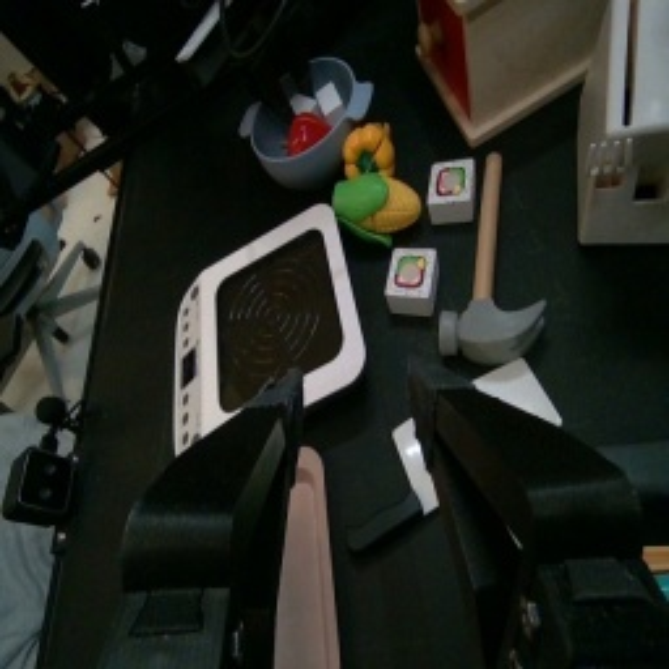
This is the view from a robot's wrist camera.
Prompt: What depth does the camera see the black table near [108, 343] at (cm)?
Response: Approximately 49.3 cm.

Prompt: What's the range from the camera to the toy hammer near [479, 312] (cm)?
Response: Approximately 30.7 cm.

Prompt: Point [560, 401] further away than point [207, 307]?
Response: Nope.

